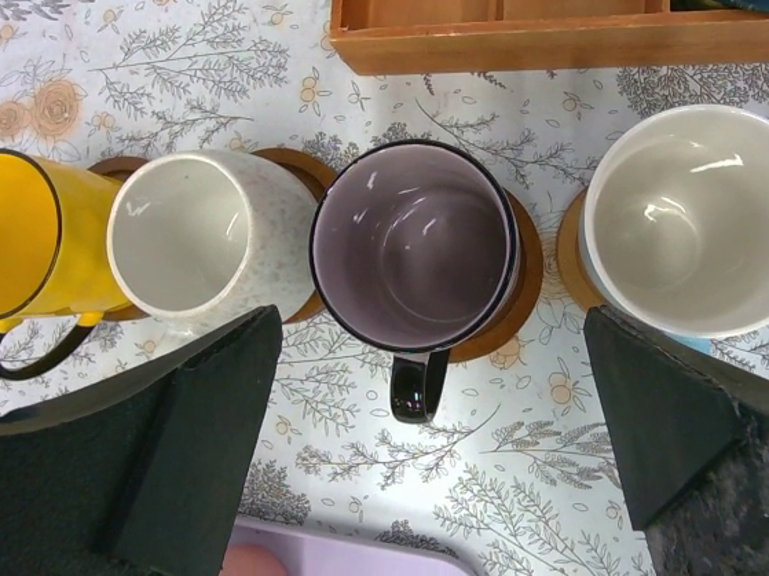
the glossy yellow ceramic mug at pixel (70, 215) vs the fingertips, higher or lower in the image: Higher.
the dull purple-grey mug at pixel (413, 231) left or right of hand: Left.
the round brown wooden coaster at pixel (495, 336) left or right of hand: Right.
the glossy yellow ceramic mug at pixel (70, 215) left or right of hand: Left.
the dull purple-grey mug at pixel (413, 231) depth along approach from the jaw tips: 0.13 metres.
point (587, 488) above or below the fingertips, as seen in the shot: Below.
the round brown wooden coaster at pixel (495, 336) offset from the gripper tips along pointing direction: 0.07 metres.
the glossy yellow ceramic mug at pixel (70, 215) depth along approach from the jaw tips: 0.10 metres.
